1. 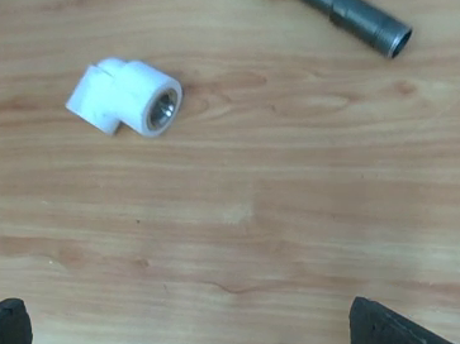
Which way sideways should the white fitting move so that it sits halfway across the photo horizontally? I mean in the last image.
right
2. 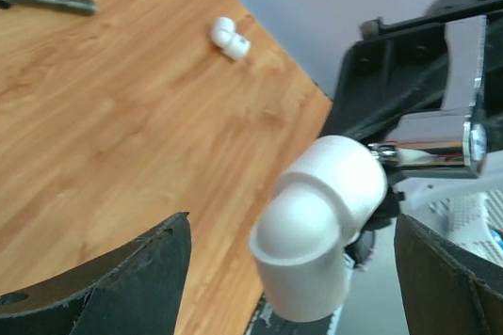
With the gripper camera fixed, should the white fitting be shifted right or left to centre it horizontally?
left
